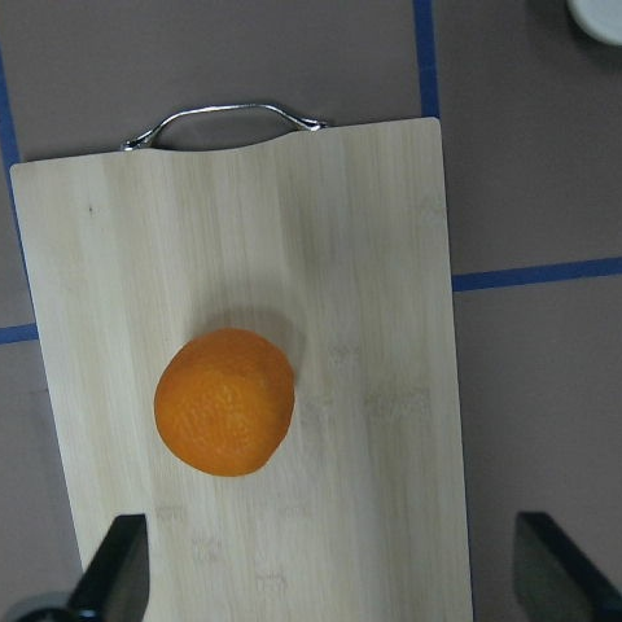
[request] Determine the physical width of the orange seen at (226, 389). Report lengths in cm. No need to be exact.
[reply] About 7 cm.
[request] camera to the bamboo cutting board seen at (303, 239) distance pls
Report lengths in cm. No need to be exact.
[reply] About 34 cm.
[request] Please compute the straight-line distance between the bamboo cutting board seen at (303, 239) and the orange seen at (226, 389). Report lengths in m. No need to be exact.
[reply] About 0.10 m.
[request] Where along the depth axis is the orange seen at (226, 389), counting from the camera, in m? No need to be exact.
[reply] About 0.28 m.
